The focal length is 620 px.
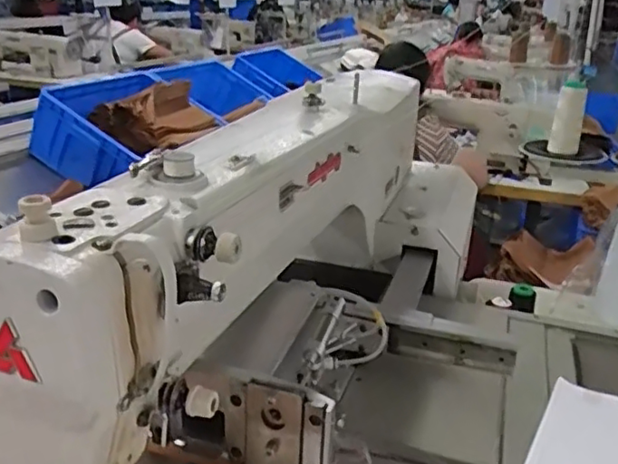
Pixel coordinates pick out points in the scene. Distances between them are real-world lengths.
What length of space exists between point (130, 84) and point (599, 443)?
5.850 feet

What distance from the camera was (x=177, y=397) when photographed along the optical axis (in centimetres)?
40.7

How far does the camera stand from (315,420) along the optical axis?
1.504 feet

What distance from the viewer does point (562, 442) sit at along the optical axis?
0.510 metres

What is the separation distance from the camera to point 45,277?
1.046 ft

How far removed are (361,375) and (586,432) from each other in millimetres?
235

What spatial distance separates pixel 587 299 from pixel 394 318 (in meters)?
0.572

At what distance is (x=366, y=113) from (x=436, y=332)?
0.309 metres

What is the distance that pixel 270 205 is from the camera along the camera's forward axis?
1.727 feet

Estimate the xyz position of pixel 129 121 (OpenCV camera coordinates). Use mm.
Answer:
(-513, -314, 1761)

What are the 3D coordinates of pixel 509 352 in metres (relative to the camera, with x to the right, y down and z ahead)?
(0.208, 0.126, 0.641)

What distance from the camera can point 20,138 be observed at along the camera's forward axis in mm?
1759

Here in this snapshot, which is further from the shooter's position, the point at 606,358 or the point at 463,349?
the point at 606,358

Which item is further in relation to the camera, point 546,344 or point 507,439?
point 546,344

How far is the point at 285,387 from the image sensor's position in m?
0.460

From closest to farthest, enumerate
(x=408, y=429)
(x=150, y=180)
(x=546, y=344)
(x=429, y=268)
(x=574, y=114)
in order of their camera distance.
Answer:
(x=150, y=180) < (x=408, y=429) < (x=546, y=344) < (x=429, y=268) < (x=574, y=114)

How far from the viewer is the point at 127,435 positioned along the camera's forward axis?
0.396 metres

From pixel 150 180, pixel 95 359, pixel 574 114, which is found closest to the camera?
pixel 95 359

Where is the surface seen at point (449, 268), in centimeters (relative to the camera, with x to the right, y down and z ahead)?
(19.7, 5.2, 86.9)

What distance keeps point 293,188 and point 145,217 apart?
0.199 metres

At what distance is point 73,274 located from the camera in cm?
32.9

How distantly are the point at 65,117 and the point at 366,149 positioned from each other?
1.152 meters

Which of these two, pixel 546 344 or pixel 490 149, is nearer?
pixel 546 344
